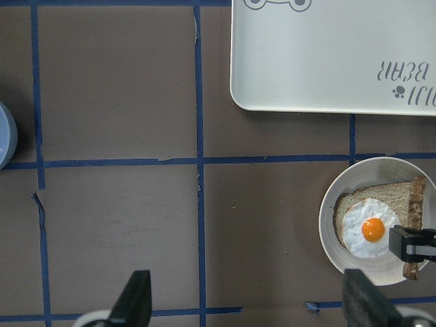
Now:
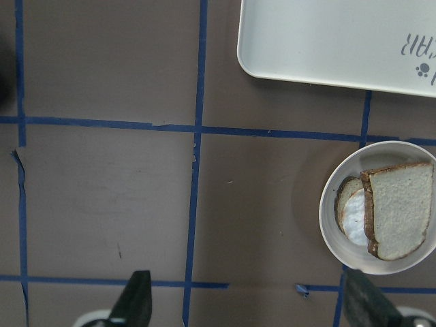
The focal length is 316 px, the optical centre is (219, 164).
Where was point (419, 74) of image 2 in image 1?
[397, 96]
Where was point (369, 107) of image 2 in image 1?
[354, 129]
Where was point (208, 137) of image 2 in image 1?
[210, 168]
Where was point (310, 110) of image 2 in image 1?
[301, 136]
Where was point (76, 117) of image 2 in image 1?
[90, 158]
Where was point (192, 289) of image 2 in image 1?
[207, 315]
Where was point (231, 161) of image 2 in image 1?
[233, 187]
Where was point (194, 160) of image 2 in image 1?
[199, 189]
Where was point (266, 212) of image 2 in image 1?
[270, 233]
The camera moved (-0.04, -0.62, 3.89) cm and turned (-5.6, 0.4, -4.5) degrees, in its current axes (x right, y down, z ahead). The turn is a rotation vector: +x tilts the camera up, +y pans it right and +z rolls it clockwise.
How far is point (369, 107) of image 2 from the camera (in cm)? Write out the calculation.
In image 1: (354, 129)
Lens distortion: small
With the camera's turn undone = (354, 129) rotated by (5.6, -0.4, 4.5) degrees = (357, 108)
Shift in x = 357 − 369 = -12 px
Pixels from centre = 357 − 219 = 138 px
Depth = (focal length × move right − pixels from centre × move ahead) ÷ shift = (316 × (-0.04) − 138 × 3.89) ÷ (-12) = (-12.64 − 536.82) ÷ (-12) = -549.46 ÷ (-12) = 45.8 cm
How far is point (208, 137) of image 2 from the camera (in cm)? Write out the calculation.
In image 1: (210, 168)
Lens distortion: small
With the camera's turn undone = (210, 168) rotated by (5.6, -0.4, 4.5) degrees = (209, 136)
Shift in x = 209 − 208 = 1 px, too small to triangulate
Estimated depth ≈ 44.6 cm
